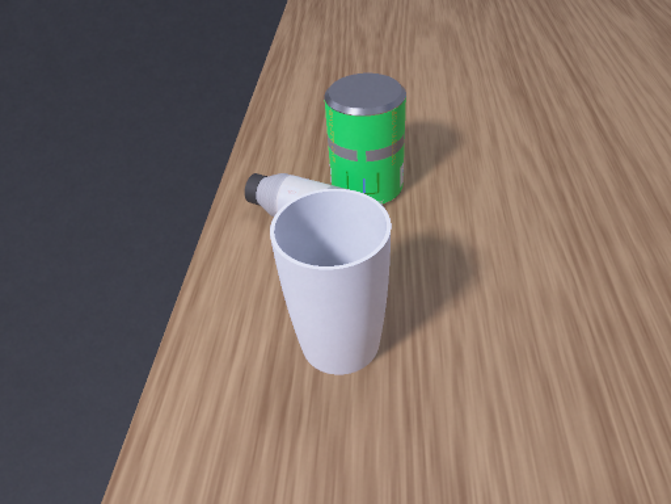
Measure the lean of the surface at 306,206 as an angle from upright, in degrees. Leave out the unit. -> 0
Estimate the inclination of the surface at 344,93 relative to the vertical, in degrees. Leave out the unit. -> 90
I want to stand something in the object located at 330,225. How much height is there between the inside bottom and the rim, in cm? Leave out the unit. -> 11.6
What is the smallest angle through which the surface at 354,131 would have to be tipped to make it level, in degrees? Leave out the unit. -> 90
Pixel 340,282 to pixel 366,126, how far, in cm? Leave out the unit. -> 19.7
